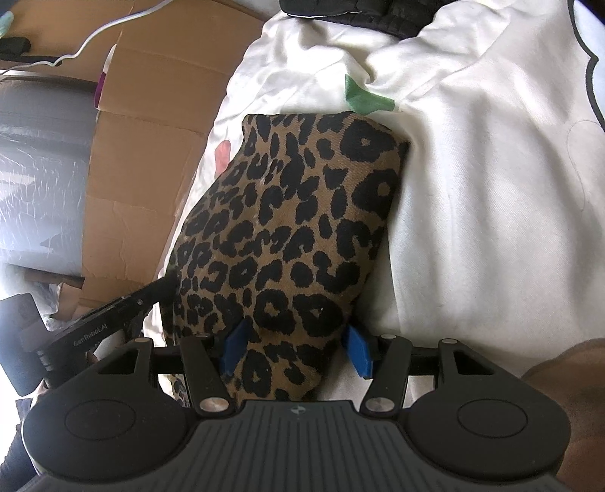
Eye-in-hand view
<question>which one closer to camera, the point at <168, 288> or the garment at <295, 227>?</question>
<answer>the garment at <295, 227></answer>
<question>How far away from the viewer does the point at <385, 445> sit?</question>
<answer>4.4 cm</answer>
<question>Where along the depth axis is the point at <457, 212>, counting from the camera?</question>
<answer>10.3 cm</answer>
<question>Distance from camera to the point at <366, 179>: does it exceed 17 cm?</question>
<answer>no</answer>
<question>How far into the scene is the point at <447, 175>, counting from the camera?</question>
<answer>10.7 cm</answer>
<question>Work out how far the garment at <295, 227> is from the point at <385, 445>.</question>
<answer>12.9 cm</answer>
